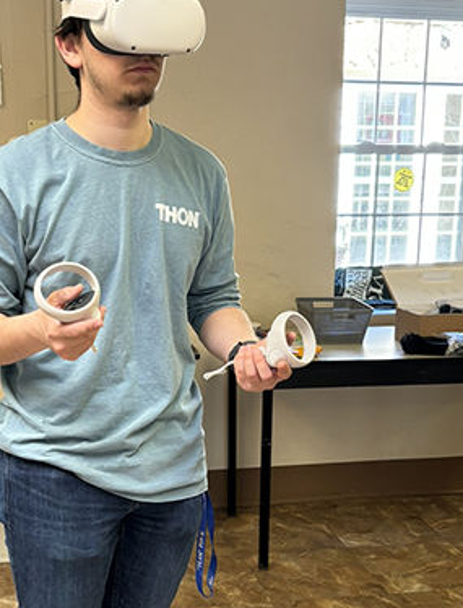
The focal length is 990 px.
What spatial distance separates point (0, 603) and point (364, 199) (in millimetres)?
2224

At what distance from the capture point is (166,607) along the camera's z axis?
183cm

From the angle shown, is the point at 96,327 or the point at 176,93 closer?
the point at 96,327

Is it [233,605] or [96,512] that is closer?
[96,512]

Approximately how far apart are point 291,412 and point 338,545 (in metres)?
0.61

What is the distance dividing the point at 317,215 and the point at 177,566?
7.50 feet

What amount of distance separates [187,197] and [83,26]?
32 centimetres

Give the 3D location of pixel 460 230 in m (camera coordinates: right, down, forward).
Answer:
(1.00, -0.32, 4.40)

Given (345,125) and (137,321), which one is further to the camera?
(345,125)

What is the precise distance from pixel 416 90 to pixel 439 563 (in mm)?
1963

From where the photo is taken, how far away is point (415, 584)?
329 cm

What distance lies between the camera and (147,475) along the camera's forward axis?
1645 mm

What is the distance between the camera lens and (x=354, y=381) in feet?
11.4

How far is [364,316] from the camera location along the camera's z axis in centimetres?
368

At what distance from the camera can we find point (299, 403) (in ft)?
13.1

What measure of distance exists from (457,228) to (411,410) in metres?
0.85

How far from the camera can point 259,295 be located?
3.89 meters

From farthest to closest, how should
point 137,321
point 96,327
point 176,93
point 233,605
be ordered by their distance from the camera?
1. point 176,93
2. point 233,605
3. point 137,321
4. point 96,327

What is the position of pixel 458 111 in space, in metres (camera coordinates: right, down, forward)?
(0.97, -0.82, 4.33)

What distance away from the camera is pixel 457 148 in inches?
170

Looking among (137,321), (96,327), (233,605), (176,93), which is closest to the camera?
(96,327)

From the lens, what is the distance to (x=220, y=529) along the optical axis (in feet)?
12.3

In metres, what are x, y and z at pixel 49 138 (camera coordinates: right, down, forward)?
(-0.29, -0.26, 1.61)
